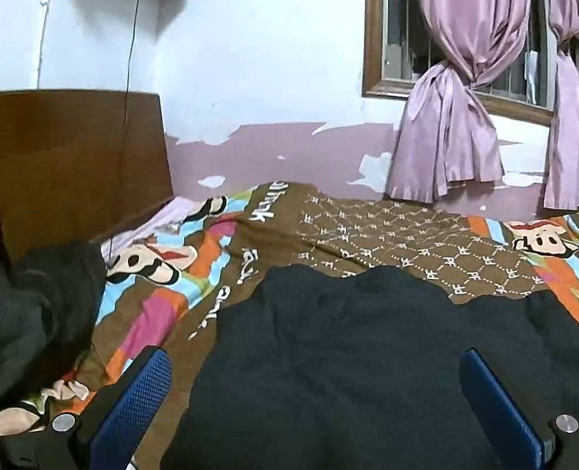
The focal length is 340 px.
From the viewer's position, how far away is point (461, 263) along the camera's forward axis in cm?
74.2

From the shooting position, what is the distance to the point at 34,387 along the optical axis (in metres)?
0.34

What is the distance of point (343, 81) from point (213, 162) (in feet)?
2.17

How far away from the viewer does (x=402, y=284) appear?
397 mm

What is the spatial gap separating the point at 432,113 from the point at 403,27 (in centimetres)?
43.2

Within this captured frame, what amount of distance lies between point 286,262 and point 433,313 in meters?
0.45

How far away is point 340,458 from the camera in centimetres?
24.0

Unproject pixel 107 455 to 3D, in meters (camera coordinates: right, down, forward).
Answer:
(-0.047, 0.054, 0.064)

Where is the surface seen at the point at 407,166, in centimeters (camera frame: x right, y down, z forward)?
(47.3, -28.4, 131.1)

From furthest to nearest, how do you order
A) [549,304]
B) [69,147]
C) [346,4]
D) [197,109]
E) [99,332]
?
1. [197,109]
2. [346,4]
3. [69,147]
4. [99,332]
5. [549,304]

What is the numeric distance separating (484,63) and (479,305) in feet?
4.10

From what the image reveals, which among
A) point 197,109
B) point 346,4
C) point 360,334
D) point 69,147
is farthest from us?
point 197,109

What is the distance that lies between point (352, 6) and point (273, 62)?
0.42 meters

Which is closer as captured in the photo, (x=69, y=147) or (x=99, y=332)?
(x=99, y=332)

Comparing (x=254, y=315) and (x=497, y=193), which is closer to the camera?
(x=254, y=315)

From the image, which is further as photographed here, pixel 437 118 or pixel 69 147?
pixel 437 118

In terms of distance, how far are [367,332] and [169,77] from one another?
1.47 metres

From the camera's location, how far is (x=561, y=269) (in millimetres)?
871

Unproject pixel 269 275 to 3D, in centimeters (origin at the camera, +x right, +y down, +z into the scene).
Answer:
(-2.6, 5.3, 44.3)

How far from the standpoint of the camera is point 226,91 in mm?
1375

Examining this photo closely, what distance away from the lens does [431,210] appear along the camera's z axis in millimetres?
1248

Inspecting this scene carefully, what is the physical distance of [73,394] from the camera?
1.216 feet

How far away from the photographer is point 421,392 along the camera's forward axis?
0.900 ft
